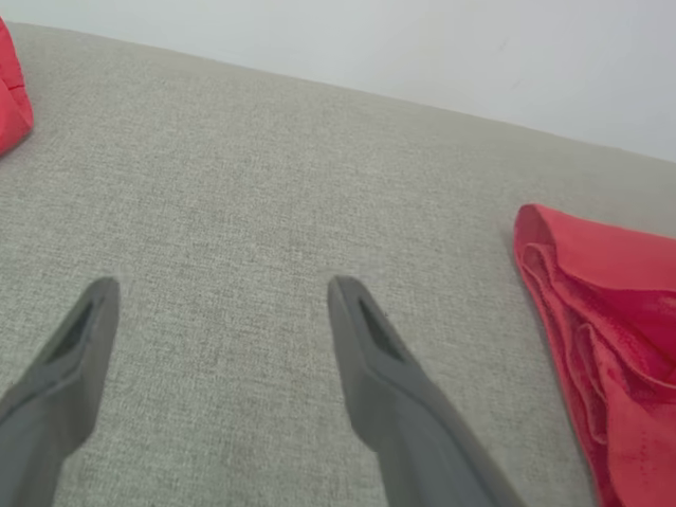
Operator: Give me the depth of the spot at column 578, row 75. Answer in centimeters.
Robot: Looks like 65.7 cm.
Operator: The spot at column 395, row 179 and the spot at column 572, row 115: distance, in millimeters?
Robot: Looks like 462 mm.
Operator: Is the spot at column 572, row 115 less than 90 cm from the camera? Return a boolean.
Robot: True
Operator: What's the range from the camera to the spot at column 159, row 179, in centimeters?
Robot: I'd say 24.5 cm.
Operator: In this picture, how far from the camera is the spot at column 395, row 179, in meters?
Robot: Looks like 0.309 m.
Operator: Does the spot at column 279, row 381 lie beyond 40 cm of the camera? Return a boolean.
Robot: False
